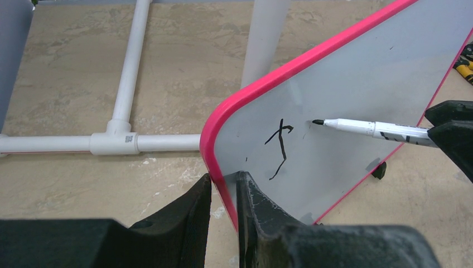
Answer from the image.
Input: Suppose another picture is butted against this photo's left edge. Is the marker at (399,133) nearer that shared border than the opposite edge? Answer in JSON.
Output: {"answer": "no"}
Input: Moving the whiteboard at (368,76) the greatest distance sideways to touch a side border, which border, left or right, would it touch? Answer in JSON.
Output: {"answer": "left"}
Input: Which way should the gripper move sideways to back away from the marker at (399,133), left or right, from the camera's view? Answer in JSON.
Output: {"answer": "left"}
